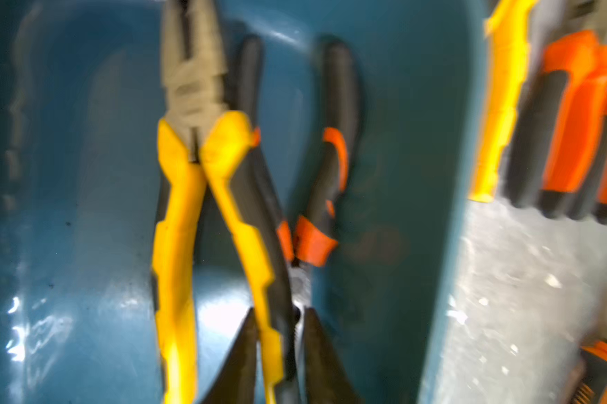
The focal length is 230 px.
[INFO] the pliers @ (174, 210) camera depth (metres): 0.09
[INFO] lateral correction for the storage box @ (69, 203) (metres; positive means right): -0.09
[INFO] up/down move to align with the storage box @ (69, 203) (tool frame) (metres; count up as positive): 0.04
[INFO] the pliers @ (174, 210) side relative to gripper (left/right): left
